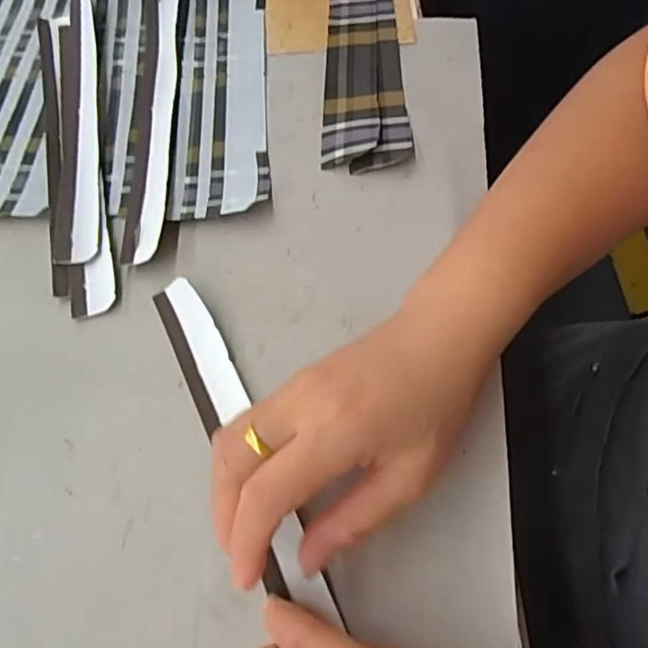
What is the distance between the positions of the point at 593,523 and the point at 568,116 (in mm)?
222

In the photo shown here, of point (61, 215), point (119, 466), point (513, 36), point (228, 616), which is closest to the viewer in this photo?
point (228, 616)

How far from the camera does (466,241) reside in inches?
10.62

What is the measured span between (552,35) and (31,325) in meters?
0.518

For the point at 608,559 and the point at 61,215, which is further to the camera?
the point at 61,215

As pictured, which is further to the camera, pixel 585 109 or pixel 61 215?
pixel 61 215

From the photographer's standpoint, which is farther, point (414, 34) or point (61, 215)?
point (414, 34)

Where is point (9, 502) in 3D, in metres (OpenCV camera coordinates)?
(-0.150, 0.085, 0.265)

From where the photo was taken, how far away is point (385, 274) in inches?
12.44

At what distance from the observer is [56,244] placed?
0.333 metres

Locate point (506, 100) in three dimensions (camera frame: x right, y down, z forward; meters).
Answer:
(0.184, -0.225, 0.594)

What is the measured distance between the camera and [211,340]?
29.7cm

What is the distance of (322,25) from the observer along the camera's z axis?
1.398 feet

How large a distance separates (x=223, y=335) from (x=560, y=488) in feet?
0.758

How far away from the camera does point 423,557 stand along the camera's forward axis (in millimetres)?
252

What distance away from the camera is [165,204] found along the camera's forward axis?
34.3 cm

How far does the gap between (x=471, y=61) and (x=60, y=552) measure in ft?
1.248

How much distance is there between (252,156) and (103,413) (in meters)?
0.183

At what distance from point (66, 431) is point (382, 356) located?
6.62 inches

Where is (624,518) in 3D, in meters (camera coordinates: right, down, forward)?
(0.161, 0.104, 0.315)

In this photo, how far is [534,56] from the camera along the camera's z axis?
1.847ft

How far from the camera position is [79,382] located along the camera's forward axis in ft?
0.963

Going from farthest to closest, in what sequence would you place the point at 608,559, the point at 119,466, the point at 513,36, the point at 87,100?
1. the point at 513,36
2. the point at 87,100
3. the point at 608,559
4. the point at 119,466
